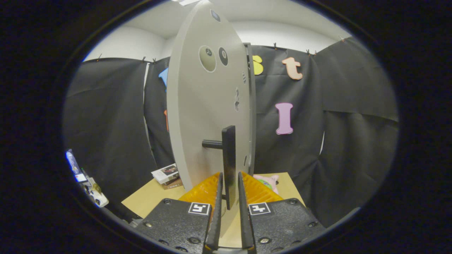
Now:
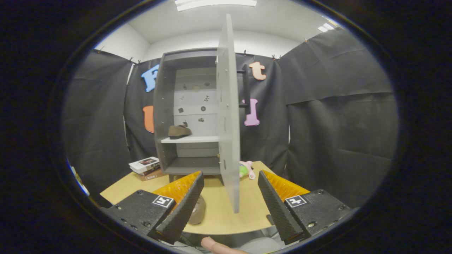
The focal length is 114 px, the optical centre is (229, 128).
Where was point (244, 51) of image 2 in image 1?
[274, 44]
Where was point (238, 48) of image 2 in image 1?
[267, 41]
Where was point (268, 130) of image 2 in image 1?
[300, 138]
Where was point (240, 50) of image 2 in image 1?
[270, 43]
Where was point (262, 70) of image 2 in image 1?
[297, 67]
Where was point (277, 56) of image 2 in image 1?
[312, 51]
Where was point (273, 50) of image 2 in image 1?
[308, 44]
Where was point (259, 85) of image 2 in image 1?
[295, 85]
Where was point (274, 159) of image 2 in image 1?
[300, 170]
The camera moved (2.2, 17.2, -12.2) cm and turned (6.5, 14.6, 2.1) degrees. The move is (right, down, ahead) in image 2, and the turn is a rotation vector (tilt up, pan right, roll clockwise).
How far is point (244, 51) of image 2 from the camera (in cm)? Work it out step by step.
In image 1: (274, 44)
Lens distortion: too large to triangulate
Estimated depth ≈ 102.8 cm
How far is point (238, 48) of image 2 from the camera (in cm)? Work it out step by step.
In image 1: (267, 41)
Lens distortion: too large to triangulate
Estimated depth ≈ 104.8 cm
